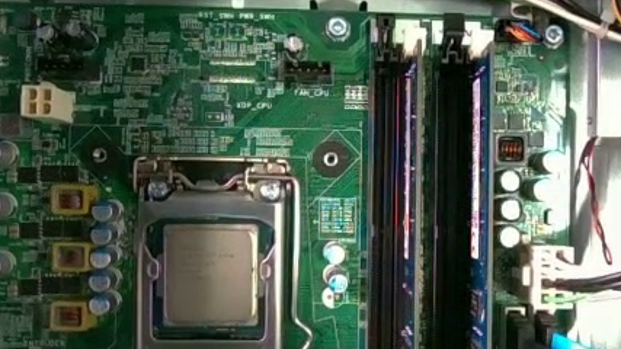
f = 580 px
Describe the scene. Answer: A green circuit board is seen from above inside a metal case. A square silver chip sits in a metal frame at the lower left, with tall memory modules standing in slots to its right. Capacitors, connectors and a few coloured wires surround them.
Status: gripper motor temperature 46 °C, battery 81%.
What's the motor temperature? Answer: The gripper motor temperature is 46 °C.
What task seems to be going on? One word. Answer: Assembly
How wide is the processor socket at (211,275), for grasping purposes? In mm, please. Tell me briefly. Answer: roughly 30 mm
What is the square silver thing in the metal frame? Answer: A computer processor (CPU)
